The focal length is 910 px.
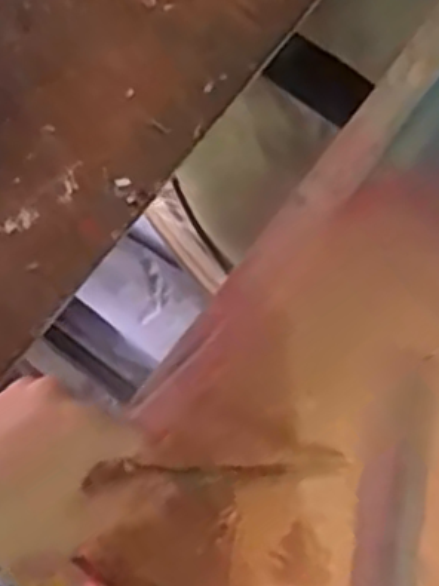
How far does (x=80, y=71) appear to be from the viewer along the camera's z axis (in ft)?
2.19

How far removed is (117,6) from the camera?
68.4 centimetres

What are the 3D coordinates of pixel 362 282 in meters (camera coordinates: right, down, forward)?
(0.095, -0.007, 0.605)

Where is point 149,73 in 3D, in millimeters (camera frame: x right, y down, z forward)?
(-52, -162, 666)

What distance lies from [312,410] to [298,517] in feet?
0.22

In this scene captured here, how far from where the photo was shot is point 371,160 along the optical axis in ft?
2.04

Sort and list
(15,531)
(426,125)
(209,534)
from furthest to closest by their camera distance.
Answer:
(426,125) > (209,534) > (15,531)

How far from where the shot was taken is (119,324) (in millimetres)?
1283

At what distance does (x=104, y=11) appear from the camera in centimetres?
68.3

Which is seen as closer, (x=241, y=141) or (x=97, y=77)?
(x=97, y=77)

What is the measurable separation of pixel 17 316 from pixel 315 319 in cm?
20.2

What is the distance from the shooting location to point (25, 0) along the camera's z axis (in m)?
0.68

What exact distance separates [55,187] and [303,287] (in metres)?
0.19

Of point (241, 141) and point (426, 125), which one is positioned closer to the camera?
point (426, 125)

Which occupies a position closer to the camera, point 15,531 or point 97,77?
point 15,531

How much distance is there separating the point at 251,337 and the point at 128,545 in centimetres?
15.0

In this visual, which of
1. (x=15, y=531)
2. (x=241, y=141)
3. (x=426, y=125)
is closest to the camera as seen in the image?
(x=15, y=531)

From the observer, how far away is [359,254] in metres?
0.61

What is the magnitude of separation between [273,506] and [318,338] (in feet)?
0.36

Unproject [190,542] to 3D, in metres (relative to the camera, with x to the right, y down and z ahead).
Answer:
(-0.018, 0.156, 0.571)

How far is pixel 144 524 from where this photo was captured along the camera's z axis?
56.3 centimetres

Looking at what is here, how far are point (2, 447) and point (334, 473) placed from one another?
9.38 inches

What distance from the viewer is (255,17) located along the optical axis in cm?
67.8
